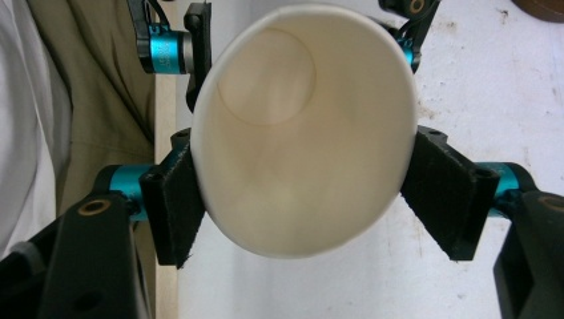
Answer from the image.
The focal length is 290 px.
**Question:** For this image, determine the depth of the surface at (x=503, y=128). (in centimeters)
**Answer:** About 22.2 cm

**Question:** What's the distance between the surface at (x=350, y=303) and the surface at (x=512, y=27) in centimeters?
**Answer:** About 25.4 cm

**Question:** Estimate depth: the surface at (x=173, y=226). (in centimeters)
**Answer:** About 7.7 cm

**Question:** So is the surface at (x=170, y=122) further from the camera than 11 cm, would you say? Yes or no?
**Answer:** Yes

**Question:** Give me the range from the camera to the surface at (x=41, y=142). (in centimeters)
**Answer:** About 22.6 cm

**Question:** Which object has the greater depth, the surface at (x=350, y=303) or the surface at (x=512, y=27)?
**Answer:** The surface at (x=512, y=27)

